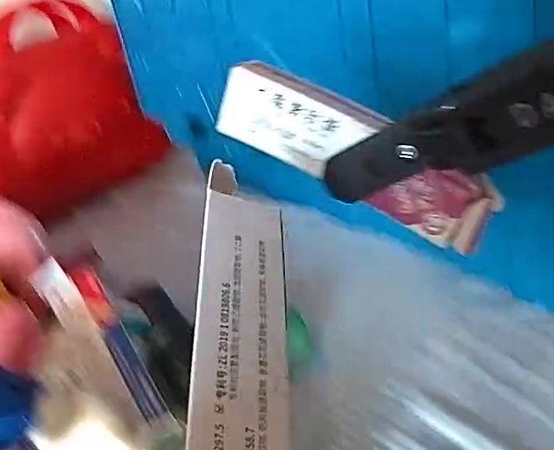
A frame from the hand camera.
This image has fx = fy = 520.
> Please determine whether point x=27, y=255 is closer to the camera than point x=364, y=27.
no
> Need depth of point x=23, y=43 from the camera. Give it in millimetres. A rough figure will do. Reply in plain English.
Measured from the camera, point x=23, y=43 is 647 mm away.
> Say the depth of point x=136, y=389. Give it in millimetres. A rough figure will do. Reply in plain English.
Point x=136, y=389 lies at roughly 318 mm from the camera.
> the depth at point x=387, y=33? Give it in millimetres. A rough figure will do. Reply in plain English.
Along the camera's viewing axis, point x=387, y=33 is 342 mm out.
